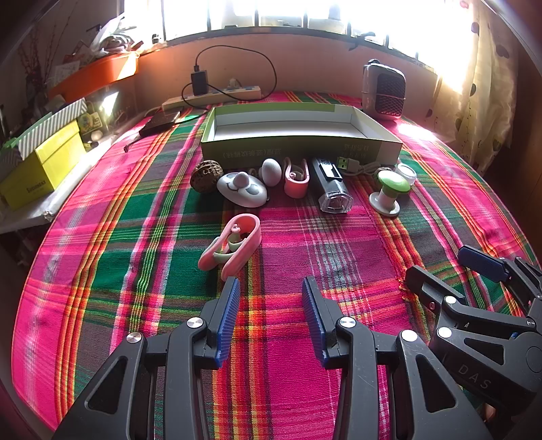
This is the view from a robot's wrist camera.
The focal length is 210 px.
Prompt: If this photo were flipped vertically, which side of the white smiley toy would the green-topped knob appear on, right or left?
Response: Right

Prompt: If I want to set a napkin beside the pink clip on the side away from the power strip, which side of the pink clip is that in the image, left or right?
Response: Right

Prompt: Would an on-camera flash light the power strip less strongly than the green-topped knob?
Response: Yes

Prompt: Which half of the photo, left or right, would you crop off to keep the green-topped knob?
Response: Left

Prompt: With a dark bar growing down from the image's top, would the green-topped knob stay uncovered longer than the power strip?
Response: Yes

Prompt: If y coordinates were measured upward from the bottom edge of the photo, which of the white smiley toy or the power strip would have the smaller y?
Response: The white smiley toy

